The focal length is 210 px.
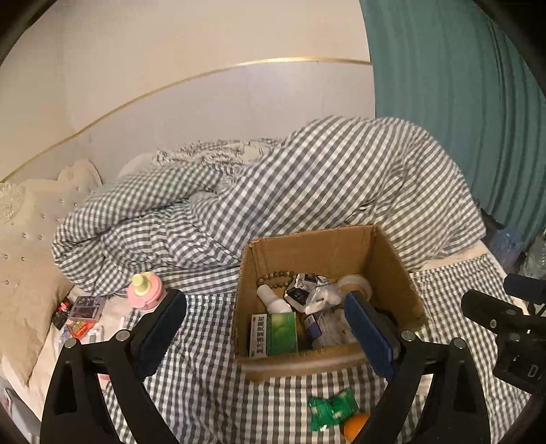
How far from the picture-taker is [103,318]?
1.429 feet

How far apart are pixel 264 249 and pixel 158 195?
293 mm

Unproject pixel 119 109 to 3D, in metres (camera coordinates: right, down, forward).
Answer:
(-0.932, -0.782, 0.910)

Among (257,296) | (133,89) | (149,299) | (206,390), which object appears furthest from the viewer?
(133,89)

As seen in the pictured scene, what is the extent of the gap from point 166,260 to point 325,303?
1.123 feet

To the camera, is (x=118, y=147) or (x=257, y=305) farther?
(x=118, y=147)

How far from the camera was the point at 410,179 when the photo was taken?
389mm

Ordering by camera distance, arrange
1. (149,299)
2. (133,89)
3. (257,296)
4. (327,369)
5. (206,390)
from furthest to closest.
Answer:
1. (133,89)
2. (257,296)
3. (149,299)
4. (206,390)
5. (327,369)

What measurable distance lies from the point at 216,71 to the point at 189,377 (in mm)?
1271

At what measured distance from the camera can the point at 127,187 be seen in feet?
1.416

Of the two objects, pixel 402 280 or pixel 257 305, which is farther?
pixel 257 305

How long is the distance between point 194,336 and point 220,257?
7.41 inches

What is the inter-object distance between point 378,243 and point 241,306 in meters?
0.278

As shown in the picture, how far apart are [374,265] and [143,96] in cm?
139.7

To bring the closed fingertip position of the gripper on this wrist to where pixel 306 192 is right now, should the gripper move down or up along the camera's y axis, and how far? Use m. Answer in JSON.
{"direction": "up", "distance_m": 0.106}

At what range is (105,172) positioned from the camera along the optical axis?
45.55 inches

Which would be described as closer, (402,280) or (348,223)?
(402,280)

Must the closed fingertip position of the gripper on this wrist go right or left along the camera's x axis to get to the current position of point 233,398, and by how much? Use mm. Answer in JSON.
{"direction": "left", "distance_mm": 59}

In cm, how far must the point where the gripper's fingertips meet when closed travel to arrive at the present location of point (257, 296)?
30.7

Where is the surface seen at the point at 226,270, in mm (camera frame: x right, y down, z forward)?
(-93, 86, 466)

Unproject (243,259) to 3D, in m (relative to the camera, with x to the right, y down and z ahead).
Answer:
(-0.041, 0.045, 0.356)

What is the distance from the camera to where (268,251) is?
406mm

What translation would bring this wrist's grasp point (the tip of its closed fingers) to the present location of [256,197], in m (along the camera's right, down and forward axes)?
(-0.019, -0.096, 0.231)

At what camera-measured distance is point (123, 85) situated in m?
0.825

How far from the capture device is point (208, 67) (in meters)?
0.846

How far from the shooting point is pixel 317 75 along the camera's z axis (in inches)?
34.48

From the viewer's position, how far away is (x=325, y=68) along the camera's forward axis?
2.769ft
